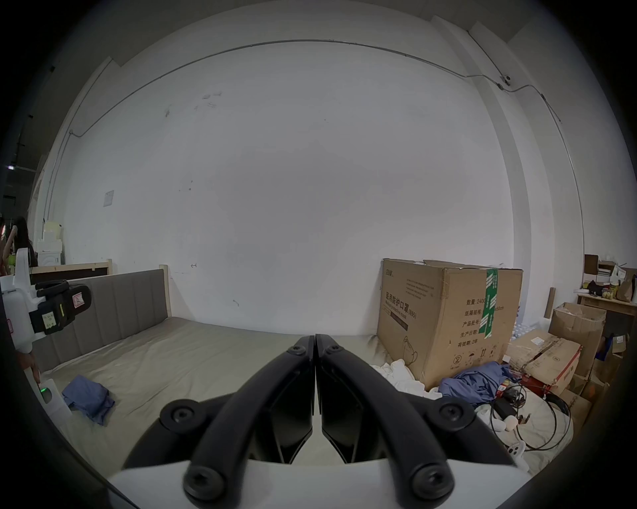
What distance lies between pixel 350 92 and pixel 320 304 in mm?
1563

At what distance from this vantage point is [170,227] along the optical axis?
109.6 centimetres

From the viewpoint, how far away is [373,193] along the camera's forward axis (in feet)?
3.616

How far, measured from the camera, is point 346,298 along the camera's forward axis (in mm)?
1121

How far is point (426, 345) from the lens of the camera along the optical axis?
1.839 feet

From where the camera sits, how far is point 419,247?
111.4 centimetres

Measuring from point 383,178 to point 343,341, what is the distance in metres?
1.033

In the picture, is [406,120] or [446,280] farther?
[406,120]

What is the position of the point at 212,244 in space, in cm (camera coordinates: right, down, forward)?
(-69.3, -7.2, 110.5)

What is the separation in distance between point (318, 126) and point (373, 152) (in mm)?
413

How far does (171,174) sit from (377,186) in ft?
5.001

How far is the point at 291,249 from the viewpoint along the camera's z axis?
1.110 m

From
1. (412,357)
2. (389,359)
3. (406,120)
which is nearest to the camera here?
(412,357)

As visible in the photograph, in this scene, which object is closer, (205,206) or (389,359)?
(389,359)

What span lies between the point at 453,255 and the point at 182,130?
2336 mm

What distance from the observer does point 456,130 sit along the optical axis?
107.6 cm

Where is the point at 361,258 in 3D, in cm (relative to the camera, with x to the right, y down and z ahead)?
(25.6, 1.9, 111.6)

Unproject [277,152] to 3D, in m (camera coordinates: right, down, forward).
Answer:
(-0.267, -0.667, 1.093)

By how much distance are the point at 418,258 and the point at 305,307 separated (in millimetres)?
788

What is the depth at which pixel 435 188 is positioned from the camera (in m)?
1.098

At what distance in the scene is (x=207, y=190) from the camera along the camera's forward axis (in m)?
1.094

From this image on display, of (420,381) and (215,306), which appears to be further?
(215,306)

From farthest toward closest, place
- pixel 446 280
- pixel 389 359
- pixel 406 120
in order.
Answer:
pixel 406 120 → pixel 389 359 → pixel 446 280
